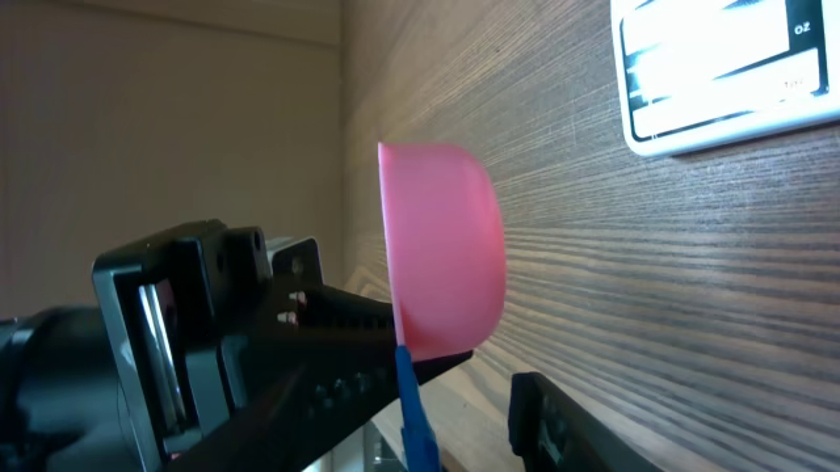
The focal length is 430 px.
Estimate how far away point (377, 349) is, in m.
0.130
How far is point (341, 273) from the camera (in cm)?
83.3
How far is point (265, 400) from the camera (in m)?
0.075
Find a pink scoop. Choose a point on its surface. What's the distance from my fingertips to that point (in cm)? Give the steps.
Where the fingertips would meet: at (414, 391), depth: about 9.5 cm
Pink scoop: at (444, 235), depth: about 12.0 cm
Ahead = object depth - fingertip depth = 12.0 - 9.5 = 2.5 cm
Right of the fingertips: about 0.8 cm
Down from the fingertips: about -3.5 cm
Total distance = sqrt(ahead^2 + right^2 + down^2) = sqrt(2.5^2 + 0.8^2 + (-3.5)^2) = 4.4 cm
